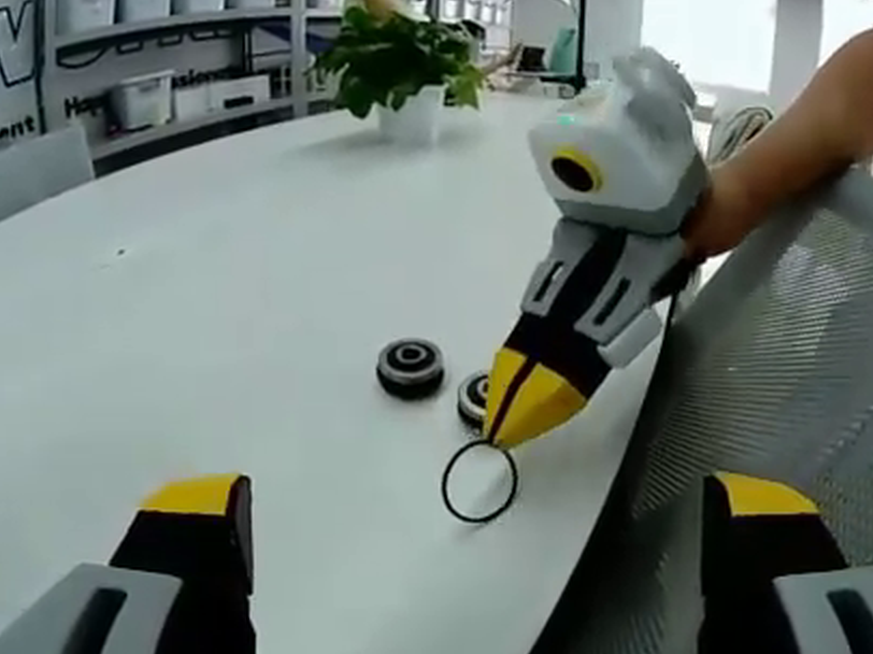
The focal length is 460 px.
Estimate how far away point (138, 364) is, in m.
0.269
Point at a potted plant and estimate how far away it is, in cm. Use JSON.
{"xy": [392, 72], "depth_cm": 82.6}
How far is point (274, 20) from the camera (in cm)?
223.0
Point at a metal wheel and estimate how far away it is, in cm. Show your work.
Pixel: (411, 366)
Endpoints: (377, 368), (444, 368)
Size in pixels = 444 − 377 = 67 px
Physical size ≈ 4.3 cm
Distance from the camera = focal length × physical size ÷ size in pixels = 460 × 4.3 ÷ 67 = 29.5 cm
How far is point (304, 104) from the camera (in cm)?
236.5
